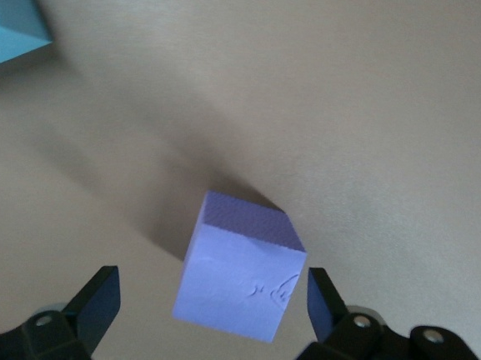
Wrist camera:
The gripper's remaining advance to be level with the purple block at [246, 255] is 1.1 centimetres.
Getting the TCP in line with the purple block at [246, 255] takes 1.7 centimetres to the right and 1.2 centimetres up.
